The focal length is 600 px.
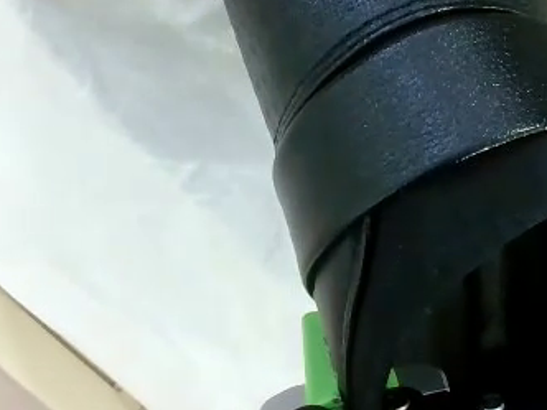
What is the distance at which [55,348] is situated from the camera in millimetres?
403

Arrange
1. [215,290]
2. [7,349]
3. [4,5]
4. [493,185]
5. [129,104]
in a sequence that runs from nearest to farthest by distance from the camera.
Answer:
[493,185] → [4,5] → [129,104] → [215,290] → [7,349]

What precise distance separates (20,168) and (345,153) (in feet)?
0.800

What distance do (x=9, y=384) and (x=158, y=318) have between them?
0.188m

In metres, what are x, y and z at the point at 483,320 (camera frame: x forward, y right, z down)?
(0.133, 0.049, 0.027)

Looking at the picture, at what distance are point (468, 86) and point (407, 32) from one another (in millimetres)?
15

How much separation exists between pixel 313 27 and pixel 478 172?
0.039 meters

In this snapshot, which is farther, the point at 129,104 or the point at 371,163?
the point at 129,104

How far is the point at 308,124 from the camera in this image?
0.335ft

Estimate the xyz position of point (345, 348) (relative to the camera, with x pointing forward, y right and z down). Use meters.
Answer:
(0.100, 0.012, 0.025)

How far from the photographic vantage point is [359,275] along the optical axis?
9.3cm

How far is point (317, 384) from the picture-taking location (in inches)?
4.96

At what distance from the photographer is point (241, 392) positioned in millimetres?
363

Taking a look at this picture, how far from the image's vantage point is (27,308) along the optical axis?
382mm

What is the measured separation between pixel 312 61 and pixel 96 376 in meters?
0.378

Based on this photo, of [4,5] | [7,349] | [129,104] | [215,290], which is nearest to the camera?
[4,5]

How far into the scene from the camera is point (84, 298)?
0.365 meters

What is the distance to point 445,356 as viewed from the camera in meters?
0.136

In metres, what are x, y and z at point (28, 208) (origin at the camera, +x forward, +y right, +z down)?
(0.314, -0.136, 0.002)

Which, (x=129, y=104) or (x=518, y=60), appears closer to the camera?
(x=518, y=60)

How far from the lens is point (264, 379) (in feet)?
1.129

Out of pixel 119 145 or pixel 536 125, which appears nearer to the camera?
pixel 536 125

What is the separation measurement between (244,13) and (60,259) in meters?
0.265
